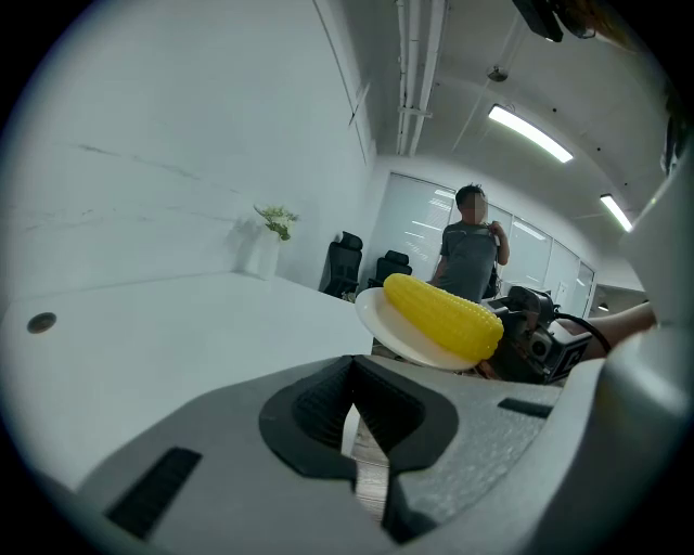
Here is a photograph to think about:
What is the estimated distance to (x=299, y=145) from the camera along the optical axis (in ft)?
2.28

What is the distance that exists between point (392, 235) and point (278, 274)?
2108mm

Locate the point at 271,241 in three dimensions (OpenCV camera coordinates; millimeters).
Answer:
(-295, -138, 592)

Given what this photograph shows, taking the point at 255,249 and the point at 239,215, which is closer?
the point at 239,215

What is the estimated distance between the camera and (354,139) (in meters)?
1.24

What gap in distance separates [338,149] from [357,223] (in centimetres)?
125.8

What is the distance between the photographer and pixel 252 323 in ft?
1.10

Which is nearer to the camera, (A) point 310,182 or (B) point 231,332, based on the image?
(B) point 231,332

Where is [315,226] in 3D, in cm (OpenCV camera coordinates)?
(-24.7, -38.2, 118.4)

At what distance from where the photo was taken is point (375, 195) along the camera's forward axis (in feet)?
7.99

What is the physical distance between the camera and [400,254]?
241.2cm

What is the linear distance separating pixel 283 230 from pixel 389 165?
2598mm

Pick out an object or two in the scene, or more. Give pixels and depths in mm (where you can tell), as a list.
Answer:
- small plant (278,223): 581 mm
- person (472,254)
- plate (382,319)

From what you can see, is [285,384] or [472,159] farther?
[472,159]

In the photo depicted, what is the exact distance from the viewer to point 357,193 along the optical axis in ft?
6.09

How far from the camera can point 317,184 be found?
100.0 centimetres

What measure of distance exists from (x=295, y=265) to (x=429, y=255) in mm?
2210

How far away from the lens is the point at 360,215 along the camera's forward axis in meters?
2.30
